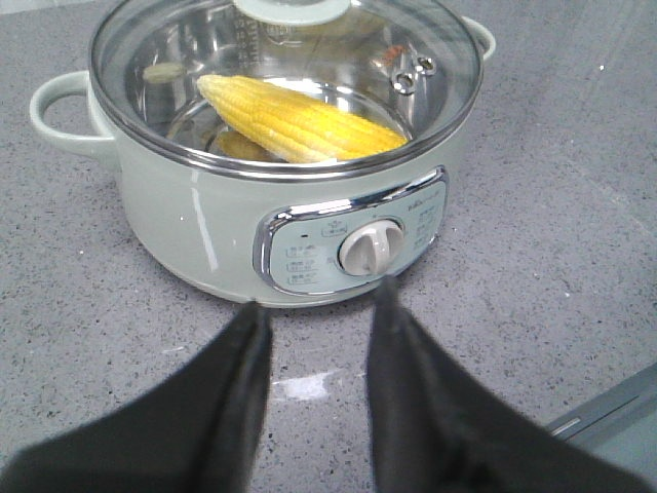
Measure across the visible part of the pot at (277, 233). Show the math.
Real size ~ 21.7 cm
Opposite edges: (75, 153), (461, 153)
Size in pixels = 461 - 75 = 386 px
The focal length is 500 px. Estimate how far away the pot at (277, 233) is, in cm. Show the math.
Distance = focal length * real size / size in pixels = 500 * 21.7 / 386 = 28.1 cm
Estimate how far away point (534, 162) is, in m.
0.466
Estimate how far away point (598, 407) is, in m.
0.314
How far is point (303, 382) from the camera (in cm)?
31.4
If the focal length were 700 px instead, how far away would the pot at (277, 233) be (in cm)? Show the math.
Distance = focal length * real size / size in pixels = 700 * 21.7 / 386 = 39.4 cm
